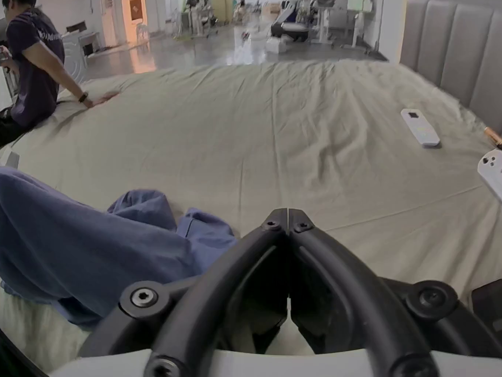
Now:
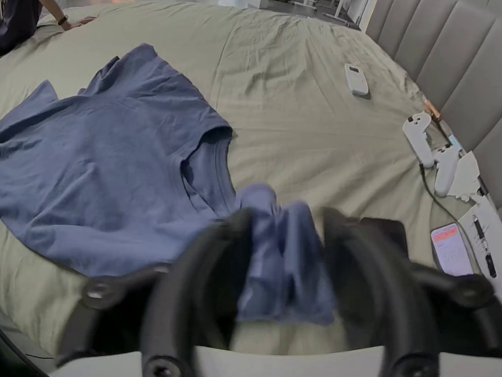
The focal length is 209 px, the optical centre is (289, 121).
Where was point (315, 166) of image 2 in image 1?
[419, 252]
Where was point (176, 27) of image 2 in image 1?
[210, 98]
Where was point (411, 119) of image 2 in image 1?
[485, 160]
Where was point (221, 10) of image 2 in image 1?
[251, 70]
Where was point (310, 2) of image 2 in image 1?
[325, 37]
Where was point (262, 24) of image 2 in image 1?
[300, 79]
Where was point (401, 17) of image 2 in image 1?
[436, 41]
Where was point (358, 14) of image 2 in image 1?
[374, 39]
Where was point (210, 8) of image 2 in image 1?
[238, 69]
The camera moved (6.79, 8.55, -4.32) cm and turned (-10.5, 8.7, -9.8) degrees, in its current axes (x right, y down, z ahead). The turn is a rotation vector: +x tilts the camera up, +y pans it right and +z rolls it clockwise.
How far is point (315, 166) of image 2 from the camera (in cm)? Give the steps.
In image 1: (419, 252)
Lens distortion: too large to triangulate
Depth by eye ≈ 29.2 cm
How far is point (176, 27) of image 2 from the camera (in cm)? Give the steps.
In image 1: (210, 98)
Lens distortion: too large to triangulate
Depth by eye ≈ 54.8 cm
